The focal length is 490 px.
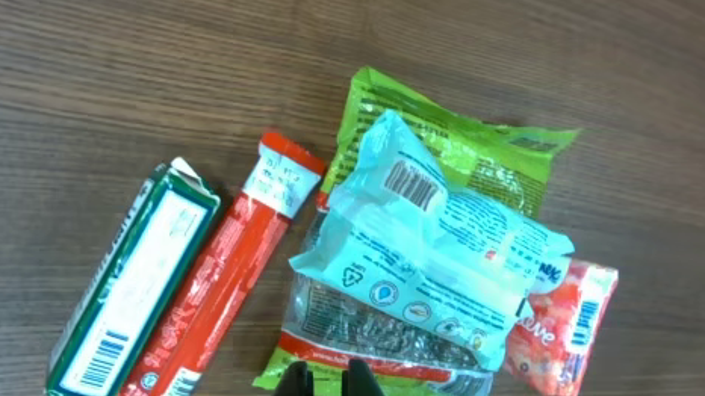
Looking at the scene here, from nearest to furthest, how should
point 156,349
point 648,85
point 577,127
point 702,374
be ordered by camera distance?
1. point 156,349
2. point 577,127
3. point 648,85
4. point 702,374

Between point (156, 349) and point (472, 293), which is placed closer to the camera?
point (156, 349)

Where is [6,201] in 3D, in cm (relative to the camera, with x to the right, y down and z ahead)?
(-14.0, 0.1, 19.1)

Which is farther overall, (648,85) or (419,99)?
(648,85)

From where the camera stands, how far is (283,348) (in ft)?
0.752

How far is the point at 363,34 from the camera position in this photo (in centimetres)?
24.6

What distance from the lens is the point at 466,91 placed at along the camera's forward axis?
0.901ft

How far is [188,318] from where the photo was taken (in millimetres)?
216

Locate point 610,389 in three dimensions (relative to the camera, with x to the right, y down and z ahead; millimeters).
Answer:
(185, 138, 354)

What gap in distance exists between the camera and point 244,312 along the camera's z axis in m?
0.236

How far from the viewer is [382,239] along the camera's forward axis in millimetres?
213

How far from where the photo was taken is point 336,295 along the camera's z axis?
230mm

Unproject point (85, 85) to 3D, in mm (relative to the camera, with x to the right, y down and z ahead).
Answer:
(-110, -47, 198)

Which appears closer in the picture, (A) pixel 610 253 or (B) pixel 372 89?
(B) pixel 372 89

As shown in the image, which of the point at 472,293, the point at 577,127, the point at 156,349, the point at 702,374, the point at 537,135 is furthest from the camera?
the point at 702,374

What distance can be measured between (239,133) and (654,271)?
31.0cm

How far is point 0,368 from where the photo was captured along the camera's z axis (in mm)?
196

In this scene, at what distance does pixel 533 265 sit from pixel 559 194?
84 mm

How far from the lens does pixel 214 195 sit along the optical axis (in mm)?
195

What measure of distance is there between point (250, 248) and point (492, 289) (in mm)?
117

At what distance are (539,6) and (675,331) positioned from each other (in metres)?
0.267

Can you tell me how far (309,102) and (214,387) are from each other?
147 mm

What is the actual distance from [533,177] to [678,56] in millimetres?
161
